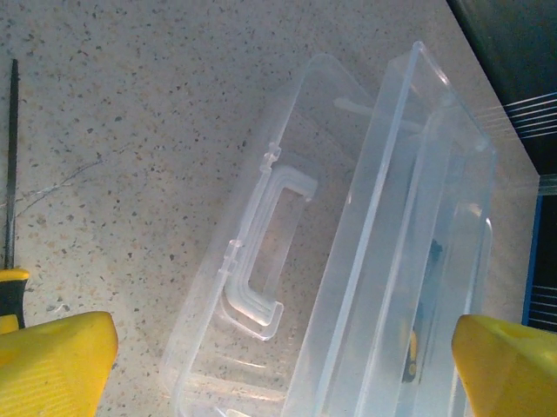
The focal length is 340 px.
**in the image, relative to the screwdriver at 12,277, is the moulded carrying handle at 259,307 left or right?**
right

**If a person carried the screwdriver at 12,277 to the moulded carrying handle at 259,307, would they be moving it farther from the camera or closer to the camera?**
farther

